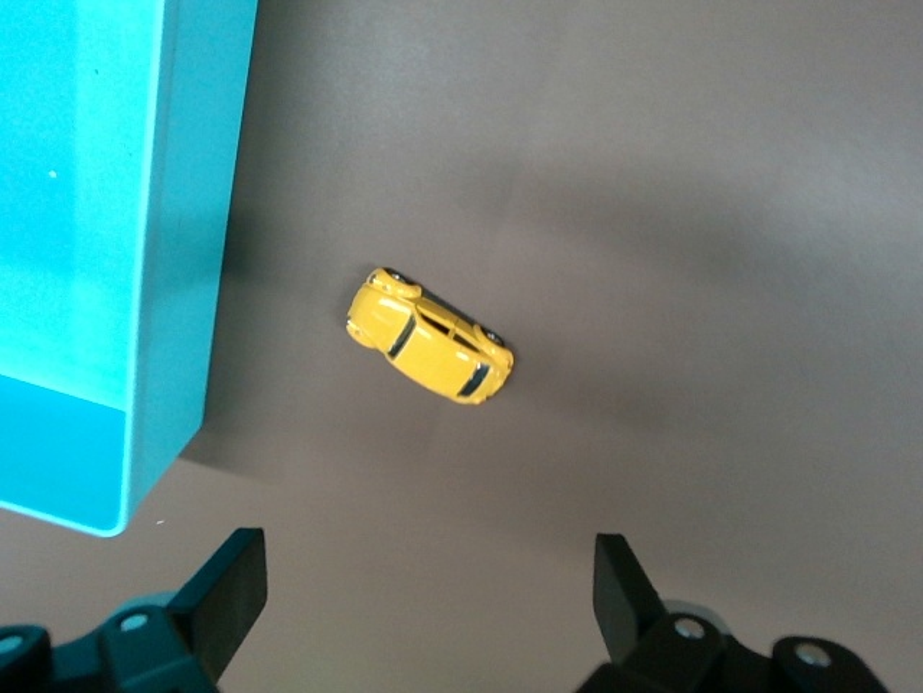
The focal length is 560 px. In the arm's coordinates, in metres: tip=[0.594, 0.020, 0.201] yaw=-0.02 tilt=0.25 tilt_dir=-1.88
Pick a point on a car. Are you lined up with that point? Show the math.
Car: pixel (430, 355)
Spot straight below the gripper: (469, 362)
Offset right in the picture ≈ -0.023 m
Offset up in the picture ≈ 0.004 m
Picture right, in the arm's axes = (cos(yaw), sin(yaw)) = (cos(-0.02), sin(-0.02)) = (1.000, -0.020)
Picture up, in the arm's axes = (-sin(yaw), cos(yaw)) = (0.020, 1.000)
Move = offset right × picture right + offset up × picture up = -0.023 × (1.000, -0.020) + 0.004 × (0.020, 1.000) = (-0.023, 0.004) m
Goal = tip + move = (0.594, 0.020) + (-0.023, 0.004) = (0.571, 0.024) m
Distance to move = √((-0.023)² + 0.004²) = 0.023 m
Lined up (within 0.02 m)? 0.023 ≥ 0.02, so no
